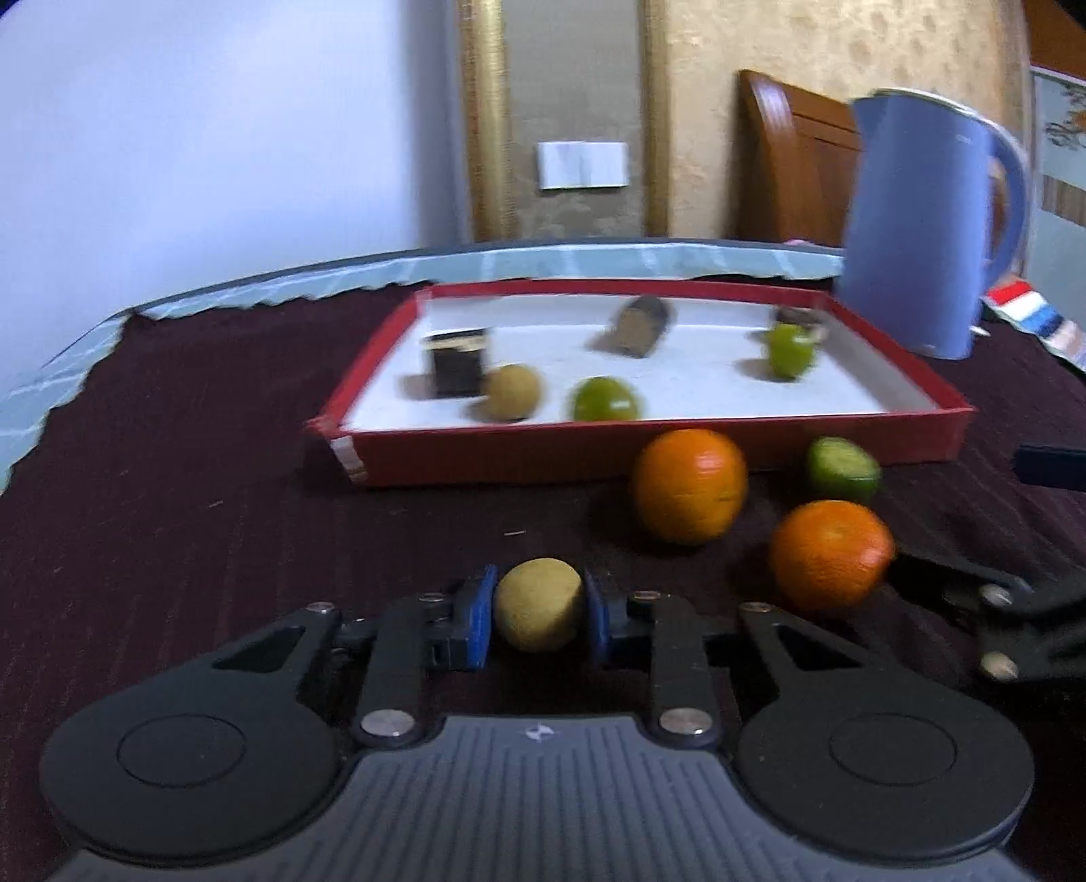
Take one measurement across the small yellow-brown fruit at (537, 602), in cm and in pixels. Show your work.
Real span ~ 2.7 cm
Edge pixels: (536, 558), (540, 654)
Span in the image = sqrt((540 - 536)**2 + (654 - 558)**2) = 96 px
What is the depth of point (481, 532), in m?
0.20
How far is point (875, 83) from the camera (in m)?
0.96
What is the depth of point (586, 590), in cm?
13.0
